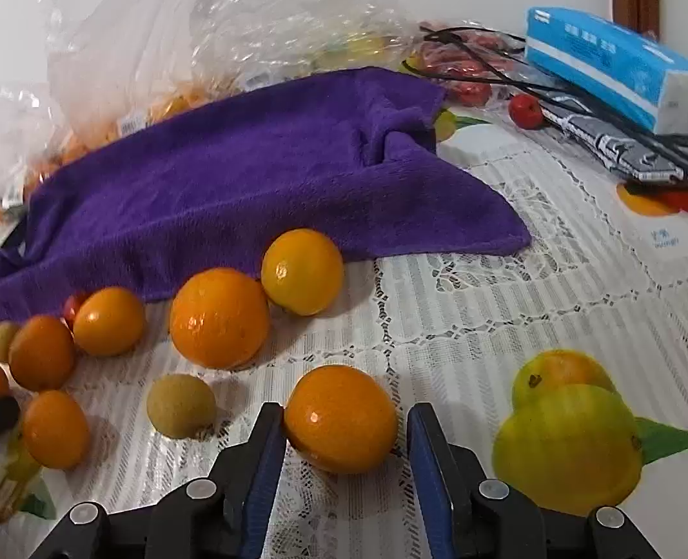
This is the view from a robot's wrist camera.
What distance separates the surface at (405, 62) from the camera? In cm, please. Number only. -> 30.2
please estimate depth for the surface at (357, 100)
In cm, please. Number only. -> 29.9
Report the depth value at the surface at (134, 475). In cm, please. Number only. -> 12.3
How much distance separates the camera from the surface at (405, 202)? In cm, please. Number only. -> 16.8
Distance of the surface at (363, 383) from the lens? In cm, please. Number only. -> 10.5
